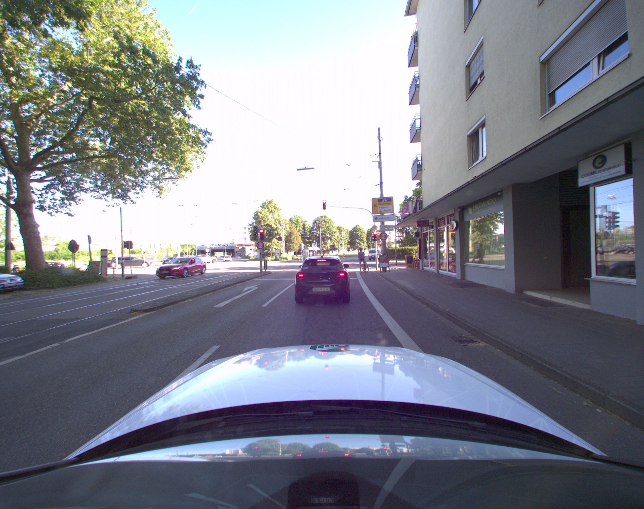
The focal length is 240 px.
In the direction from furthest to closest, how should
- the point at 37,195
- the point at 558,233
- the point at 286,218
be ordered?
the point at 286,218 → the point at 37,195 → the point at 558,233

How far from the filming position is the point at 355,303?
7.28m

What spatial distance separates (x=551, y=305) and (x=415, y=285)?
171 inches

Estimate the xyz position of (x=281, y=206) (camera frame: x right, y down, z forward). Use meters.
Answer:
(-11.39, -11.59, 60.65)

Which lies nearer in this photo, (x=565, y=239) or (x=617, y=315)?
(x=617, y=315)

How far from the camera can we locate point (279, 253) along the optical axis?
56476mm

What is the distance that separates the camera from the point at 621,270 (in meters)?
4.52

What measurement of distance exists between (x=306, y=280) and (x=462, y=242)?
7481 mm

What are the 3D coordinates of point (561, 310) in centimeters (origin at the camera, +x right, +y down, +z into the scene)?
(490, 118, 503)

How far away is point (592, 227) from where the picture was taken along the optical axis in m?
4.90

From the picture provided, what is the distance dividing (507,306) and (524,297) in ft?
3.75

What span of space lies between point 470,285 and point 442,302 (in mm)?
3045

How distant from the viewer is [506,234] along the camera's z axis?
24.0 feet

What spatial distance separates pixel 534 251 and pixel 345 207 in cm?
1508

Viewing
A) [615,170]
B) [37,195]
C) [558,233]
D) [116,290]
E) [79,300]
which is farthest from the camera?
[37,195]

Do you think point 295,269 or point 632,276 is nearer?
point 632,276

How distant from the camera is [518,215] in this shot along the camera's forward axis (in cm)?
702

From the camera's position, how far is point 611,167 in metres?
4.35

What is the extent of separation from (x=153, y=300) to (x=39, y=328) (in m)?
2.97

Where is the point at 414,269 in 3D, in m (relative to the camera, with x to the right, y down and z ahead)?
(6.22, 1.15, 17.02)

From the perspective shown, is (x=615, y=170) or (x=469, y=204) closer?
(x=615, y=170)

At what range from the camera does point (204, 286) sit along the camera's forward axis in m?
11.7

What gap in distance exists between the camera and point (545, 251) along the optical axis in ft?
22.8
